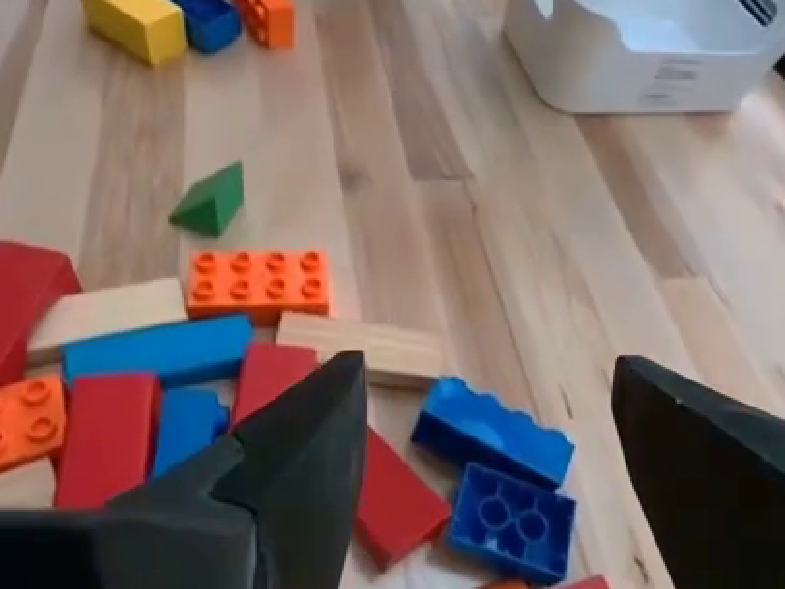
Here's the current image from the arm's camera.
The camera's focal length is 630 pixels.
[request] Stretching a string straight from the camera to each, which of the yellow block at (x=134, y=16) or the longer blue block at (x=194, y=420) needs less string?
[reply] The longer blue block
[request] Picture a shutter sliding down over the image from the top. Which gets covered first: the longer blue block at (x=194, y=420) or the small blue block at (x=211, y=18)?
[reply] The small blue block
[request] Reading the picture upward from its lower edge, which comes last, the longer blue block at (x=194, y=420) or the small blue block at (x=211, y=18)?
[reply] The small blue block
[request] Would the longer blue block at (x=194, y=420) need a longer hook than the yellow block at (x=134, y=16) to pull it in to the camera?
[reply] No
